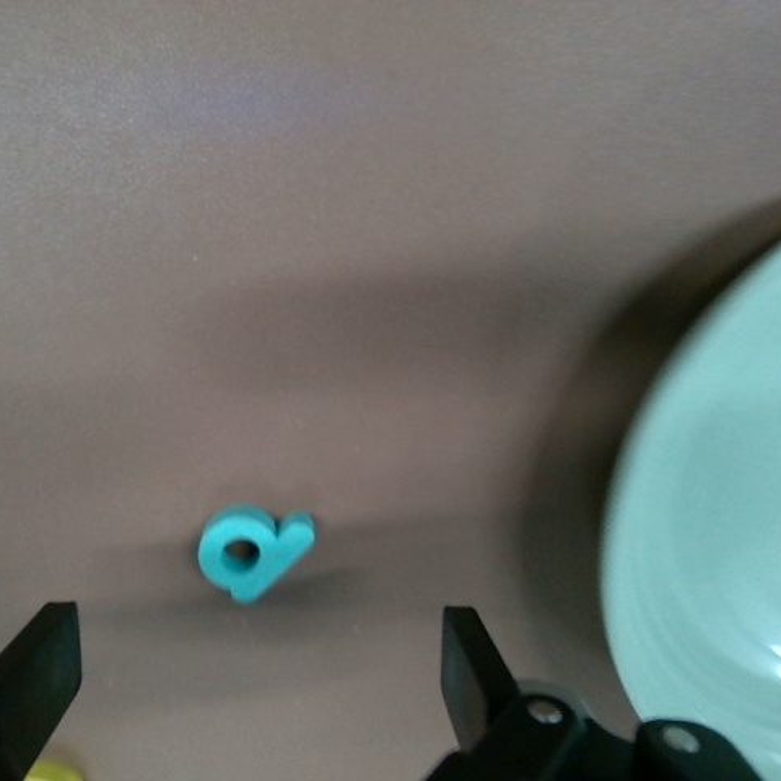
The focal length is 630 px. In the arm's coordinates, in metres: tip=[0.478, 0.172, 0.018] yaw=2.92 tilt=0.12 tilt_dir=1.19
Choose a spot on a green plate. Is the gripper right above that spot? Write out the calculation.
Green plate: at (744, 539)
Going straight down, the gripper lands at: (271, 585)
Offset right in the image ≈ 0.137 m
Offset up in the image ≈ 0.011 m
Image right, in the arm's axes = (cos(yaw), sin(yaw)) = (cos(2.92), sin(2.92)) = (-0.976, 0.220)
Image up, in the arm's axes = (-sin(yaw), cos(yaw)) = (-0.220, -0.976)
Move = offset right × image right + offset up × image up = 0.137 × (-0.976, 0.220) + 0.011 × (-0.220, -0.976) = (-0.136, 0.019) m
Goal = tip + move = (0.478, 0.172) + (-0.136, 0.019) = (0.342, 0.191) m
Distance to move = √((-0.136)² + 0.019²) = 0.137 m
Lined up (within 0.02 m)? 0.137 ≥ 0.02, so no
